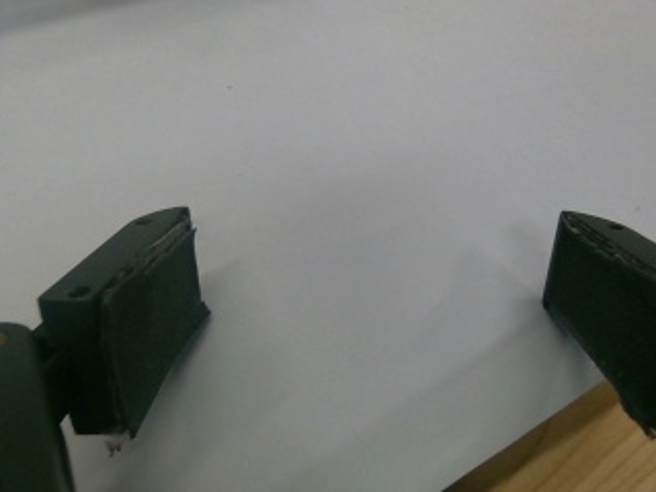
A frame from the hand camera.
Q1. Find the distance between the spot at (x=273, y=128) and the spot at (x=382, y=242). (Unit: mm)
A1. ~52 millimetres

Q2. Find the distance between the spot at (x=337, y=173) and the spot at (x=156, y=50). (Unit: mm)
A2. ~86 millimetres

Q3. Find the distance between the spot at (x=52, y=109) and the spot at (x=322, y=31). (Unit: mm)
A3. ~95 millimetres

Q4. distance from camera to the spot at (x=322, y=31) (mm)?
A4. ~166 millimetres

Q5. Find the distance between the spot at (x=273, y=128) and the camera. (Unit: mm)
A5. ~136 millimetres

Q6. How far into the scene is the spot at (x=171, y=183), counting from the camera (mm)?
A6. ~124 millimetres

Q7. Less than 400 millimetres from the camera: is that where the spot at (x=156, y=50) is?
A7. Yes

